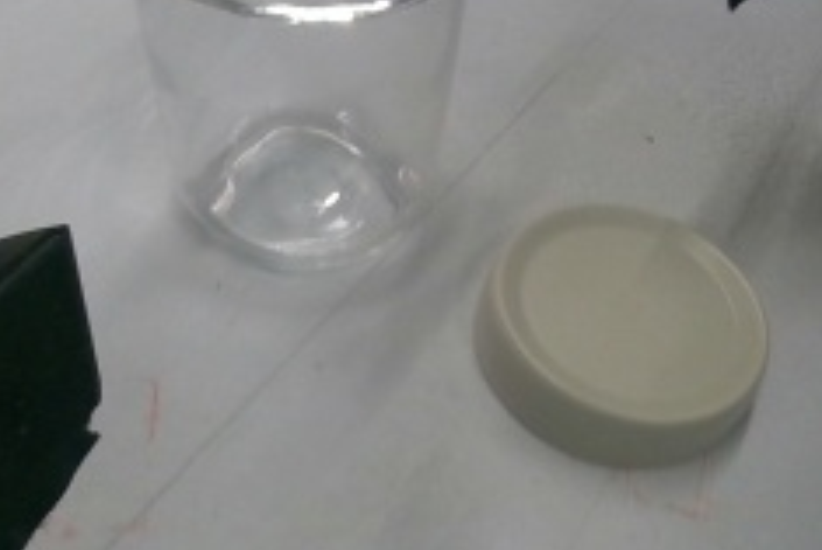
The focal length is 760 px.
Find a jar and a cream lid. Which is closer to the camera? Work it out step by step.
Jar: pixel (299, 1), depth: about 17.8 cm
Cream lid: pixel (620, 331), depth: about 21.5 cm
Depths: 17.8 < 21.5
Closer: jar
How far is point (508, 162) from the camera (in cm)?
28.0
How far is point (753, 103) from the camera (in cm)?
32.4
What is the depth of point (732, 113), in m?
0.32
